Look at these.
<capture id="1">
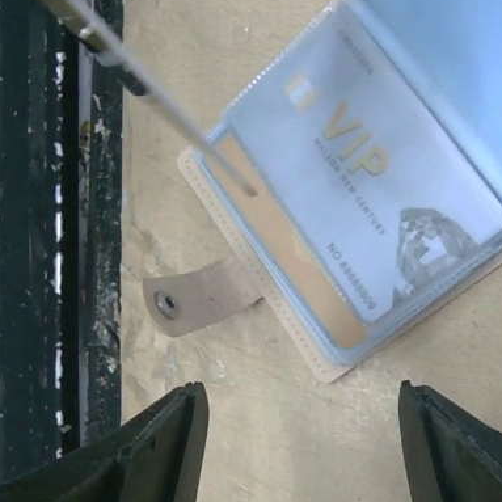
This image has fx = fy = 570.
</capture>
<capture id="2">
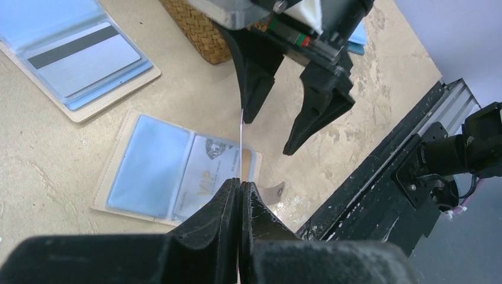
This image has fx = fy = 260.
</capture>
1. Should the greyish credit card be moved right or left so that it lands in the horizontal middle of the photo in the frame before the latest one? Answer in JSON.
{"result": "left"}
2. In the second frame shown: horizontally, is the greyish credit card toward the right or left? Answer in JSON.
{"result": "left"}
